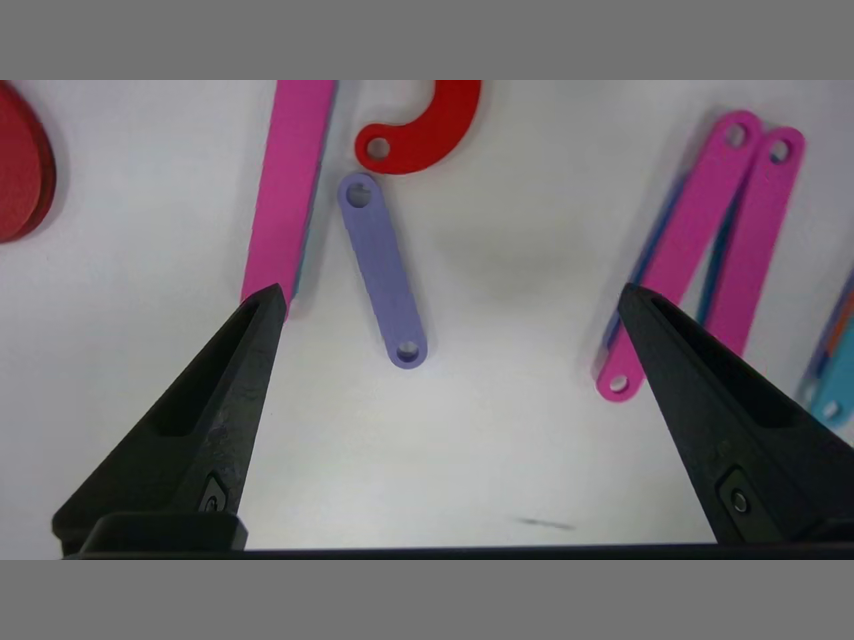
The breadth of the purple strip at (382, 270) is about 19 millimeters.
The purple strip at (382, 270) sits 185 millimeters from the camera.
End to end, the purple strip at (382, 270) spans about 88 millimeters.
